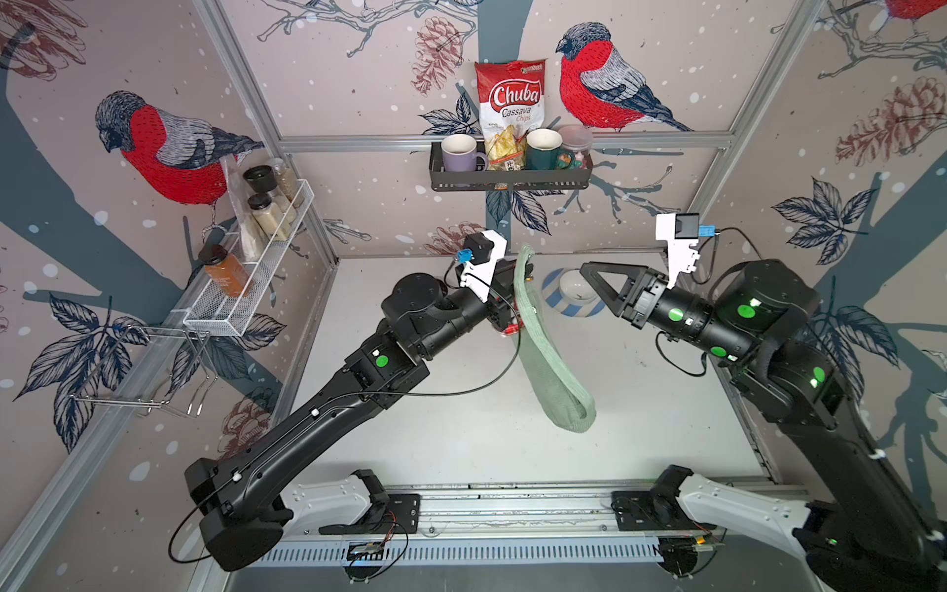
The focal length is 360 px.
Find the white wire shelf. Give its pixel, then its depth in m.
(229, 314), 0.631 m
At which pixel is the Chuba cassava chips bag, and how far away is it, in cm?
(508, 111), 80.8 cm
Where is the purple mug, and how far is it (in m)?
(459, 153), 0.819 m
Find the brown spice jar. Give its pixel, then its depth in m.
(288, 180), 0.861 m
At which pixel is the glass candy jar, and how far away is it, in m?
(577, 138), 0.859 m
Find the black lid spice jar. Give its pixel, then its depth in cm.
(259, 178), 78.1 cm
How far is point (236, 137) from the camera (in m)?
0.822
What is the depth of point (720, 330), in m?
0.410
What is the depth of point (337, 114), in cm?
91.3
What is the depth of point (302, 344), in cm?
107.5
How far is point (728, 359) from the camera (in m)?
0.413
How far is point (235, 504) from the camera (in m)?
0.377
